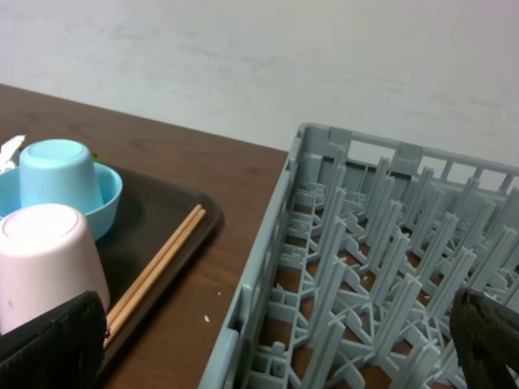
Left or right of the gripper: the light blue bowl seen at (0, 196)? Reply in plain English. Relative to the end effector, the light blue bowl seen at (0, 196) falls on the left.
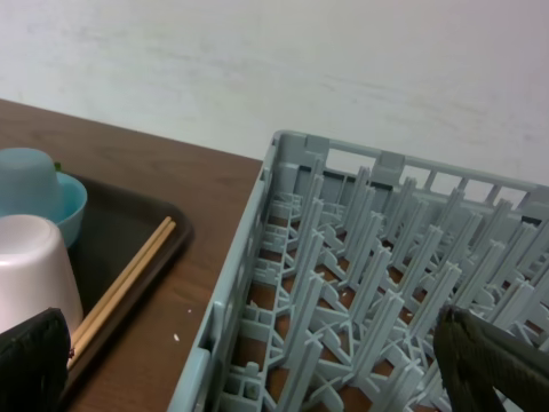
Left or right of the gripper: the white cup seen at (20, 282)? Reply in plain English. Relative to the end effector, the white cup seen at (20, 282) falls on the left.
